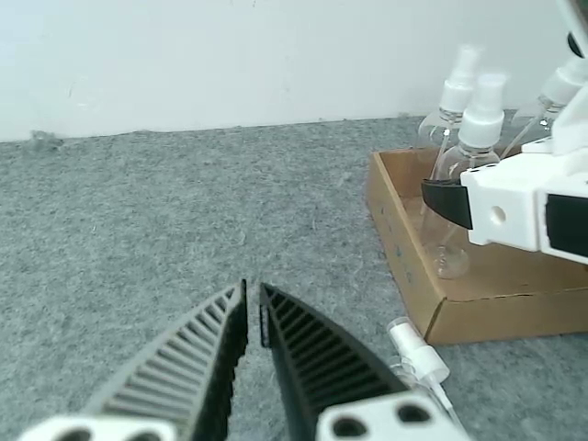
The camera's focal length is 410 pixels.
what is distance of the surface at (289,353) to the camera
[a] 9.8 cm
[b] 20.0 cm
a
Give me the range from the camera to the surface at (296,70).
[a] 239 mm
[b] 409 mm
b
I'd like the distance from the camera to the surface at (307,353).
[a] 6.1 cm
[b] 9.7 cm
b
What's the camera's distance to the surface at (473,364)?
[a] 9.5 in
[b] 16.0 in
a
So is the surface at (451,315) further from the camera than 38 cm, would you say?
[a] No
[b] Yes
a
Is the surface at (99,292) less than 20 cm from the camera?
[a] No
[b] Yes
a
